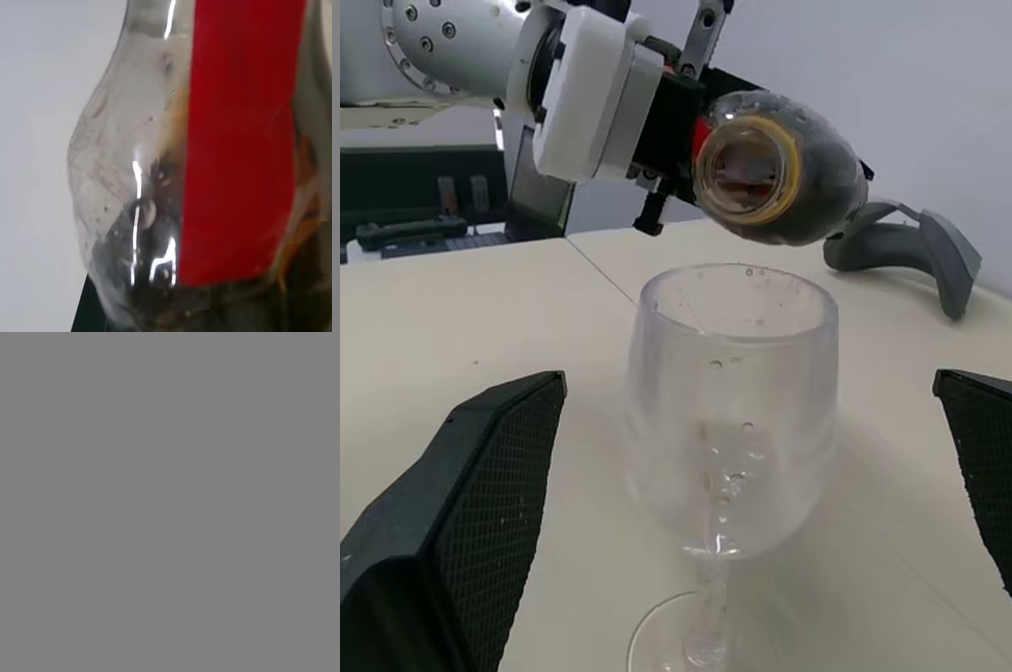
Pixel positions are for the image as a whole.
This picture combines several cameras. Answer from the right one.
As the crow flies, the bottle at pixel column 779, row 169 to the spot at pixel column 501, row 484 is 12 centimeters.
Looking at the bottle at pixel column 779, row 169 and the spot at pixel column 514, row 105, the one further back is the spot at pixel column 514, row 105.
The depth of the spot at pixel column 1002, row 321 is 57 centimeters.
